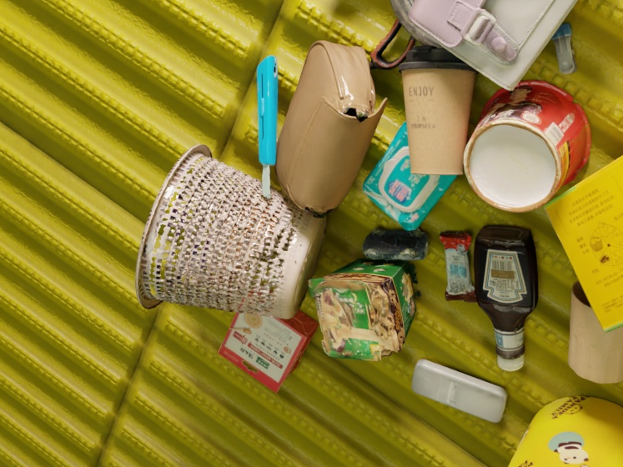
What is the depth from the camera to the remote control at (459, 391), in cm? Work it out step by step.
Edge pixels: (412, 373), (505, 408)
Real span across the line of sight ~ 13.8 cm
Span in the image = sqrt((505 - 412)**2 + (408 - 373)**2) = 99 px
Focal length ~ 770 px
Depth = focal length * real span / span in the image = 770 * 13.8 / 99 = 107.3 cm
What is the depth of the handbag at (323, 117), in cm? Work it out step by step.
Edge pixels: (358, 46), (300, 208)
Real span across the line of sight ~ 20.9 cm
Span in the image = sqrt((358 - 300)**2 + (208 - 46)**2) = 172 px
Depth = focal length * real span / span in the image = 770 * 20.9 / 172 = 93.6 cm
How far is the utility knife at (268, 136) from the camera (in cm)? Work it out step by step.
Edge pixels: (267, 56), (266, 199)
Real span across the line of sight ~ 18.2 cm
Span in the image = sqrt((267 - 266)**2 + (199 - 56)**2) = 143 px
Depth = focal length * real span / span in the image = 770 * 18.2 / 143 = 98.0 cm
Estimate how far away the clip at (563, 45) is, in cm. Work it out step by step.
Edge pixels: (562, 23), (568, 74)
Real span across the line of sight ~ 5.7 cm
Span in the image = sqrt((568 - 562)**2 + (74 - 23)**2) = 51 px
Depth = focal length * real span / span in the image = 770 * 5.7 / 51 = 86.1 cm
